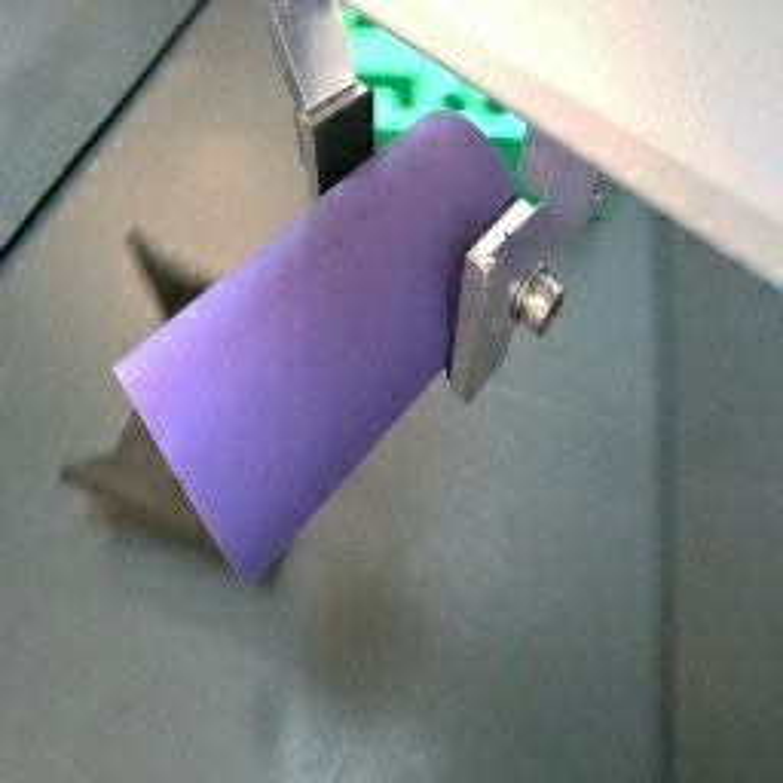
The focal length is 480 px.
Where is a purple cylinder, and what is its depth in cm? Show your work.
Location: (264, 393)
Edge pixels: (178, 477), (479, 231)
Size in the image = √((479 - 178)² + (477 - 231)²) = 389 px
Real size ≈ 8.5 cm
Depth = focal length × real size / size in the image = 480 × 8.5 / 389 = 10.5 cm
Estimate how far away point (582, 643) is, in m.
0.244
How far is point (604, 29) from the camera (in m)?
0.057
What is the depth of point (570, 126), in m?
0.063
